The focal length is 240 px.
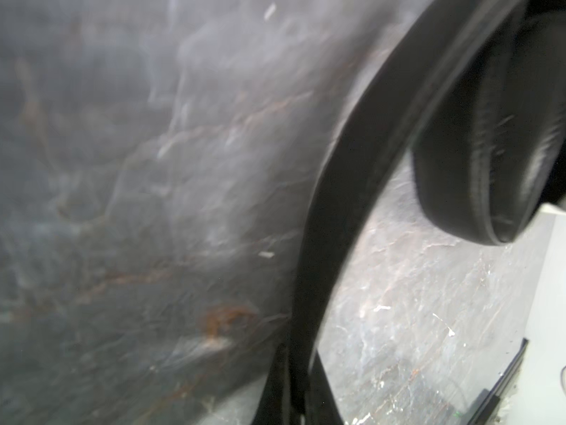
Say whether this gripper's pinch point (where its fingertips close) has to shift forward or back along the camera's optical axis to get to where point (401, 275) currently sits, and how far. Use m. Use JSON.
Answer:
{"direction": "forward", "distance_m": 0.050}

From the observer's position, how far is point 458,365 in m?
0.248

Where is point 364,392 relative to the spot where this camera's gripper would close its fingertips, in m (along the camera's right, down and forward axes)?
(0.047, 0.055, 0.052)

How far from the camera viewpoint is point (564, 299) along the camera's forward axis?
431 millimetres

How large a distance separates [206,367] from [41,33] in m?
0.092

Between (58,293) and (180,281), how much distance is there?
0.087ft

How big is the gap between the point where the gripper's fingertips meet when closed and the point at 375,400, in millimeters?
107

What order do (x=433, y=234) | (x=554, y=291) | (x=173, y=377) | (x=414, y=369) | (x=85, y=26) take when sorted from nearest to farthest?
(x=85, y=26)
(x=173, y=377)
(x=433, y=234)
(x=414, y=369)
(x=554, y=291)

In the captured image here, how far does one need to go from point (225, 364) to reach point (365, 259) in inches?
3.07

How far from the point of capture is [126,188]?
0.202 ft

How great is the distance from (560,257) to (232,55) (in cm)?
66.3

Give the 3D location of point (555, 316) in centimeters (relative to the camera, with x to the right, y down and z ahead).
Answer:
(54.8, 19.5, 44.4)

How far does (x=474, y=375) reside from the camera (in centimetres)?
29.7

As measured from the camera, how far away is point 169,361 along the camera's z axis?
0.076 meters

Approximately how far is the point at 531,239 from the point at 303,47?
17.69 inches

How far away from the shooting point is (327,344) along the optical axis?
11.7 cm

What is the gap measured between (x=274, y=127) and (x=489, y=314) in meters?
0.356

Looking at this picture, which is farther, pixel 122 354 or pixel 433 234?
pixel 433 234

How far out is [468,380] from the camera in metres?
0.284

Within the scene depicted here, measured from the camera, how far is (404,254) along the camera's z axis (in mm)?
142

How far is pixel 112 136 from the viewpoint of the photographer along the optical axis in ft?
0.192

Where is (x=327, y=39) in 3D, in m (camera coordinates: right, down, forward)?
(0.016, -0.058, 0.085)

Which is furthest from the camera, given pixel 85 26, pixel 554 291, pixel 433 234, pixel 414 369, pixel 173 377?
pixel 554 291

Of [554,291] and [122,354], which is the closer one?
[122,354]

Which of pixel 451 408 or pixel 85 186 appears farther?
pixel 451 408

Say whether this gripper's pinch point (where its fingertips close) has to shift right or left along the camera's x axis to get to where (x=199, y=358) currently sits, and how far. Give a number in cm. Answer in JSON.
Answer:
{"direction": "left", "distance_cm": 3.3}

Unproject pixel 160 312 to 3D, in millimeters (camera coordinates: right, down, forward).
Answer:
(-36, 28, 72)
